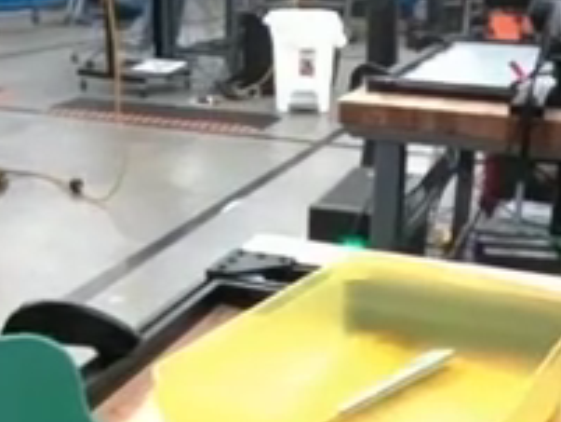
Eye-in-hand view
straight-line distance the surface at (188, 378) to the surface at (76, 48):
19.0 ft.
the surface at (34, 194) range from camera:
13.3 ft.
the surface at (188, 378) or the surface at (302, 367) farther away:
The surface at (302, 367).
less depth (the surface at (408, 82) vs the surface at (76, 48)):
The surface at (408, 82).
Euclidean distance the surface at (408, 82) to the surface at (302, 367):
4.3 ft.
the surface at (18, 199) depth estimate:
13.0 ft.
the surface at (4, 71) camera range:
19.5 ft.
